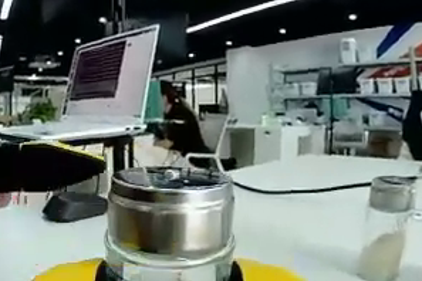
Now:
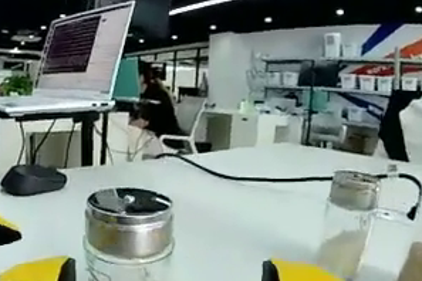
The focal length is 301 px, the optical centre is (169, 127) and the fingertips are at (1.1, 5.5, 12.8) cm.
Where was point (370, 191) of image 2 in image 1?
[406, 193]
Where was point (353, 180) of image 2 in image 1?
[389, 184]
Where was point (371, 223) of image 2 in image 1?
[408, 223]
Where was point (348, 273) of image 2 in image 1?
[391, 272]
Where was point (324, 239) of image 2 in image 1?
[365, 243]
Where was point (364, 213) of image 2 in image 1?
[401, 215]
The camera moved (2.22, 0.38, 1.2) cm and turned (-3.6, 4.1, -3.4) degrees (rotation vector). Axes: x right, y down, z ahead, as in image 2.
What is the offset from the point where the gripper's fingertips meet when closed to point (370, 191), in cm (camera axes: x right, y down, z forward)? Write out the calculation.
Same point in image 1: (406, 193)
Lens distortion: too large to triangulate
Depth by eye ~ 18.8 cm
Right of the camera ~ 15.3 cm
Down from the camera ~ 4.9 cm
Offset = (right, down, depth) - fingertips = (15.3, 4.9, 18.8) - (1.1, 5.5, 12.8) = (14.2, -0.6, 6.0) cm
Between the fingers? no
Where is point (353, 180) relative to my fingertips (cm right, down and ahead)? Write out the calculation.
Same point in image 1: (389, 184)
Lens distortion: too large to triangulate
Depth by eye ~ 19.6 cm
Right of the camera ~ 14.0 cm
Down from the camera ~ 4.1 cm
Offset = (right, down, depth) - fingertips = (14.0, 4.1, 19.6) - (1.1, 5.5, 12.8) = (12.9, -1.4, 6.8) cm
Between the fingers? no
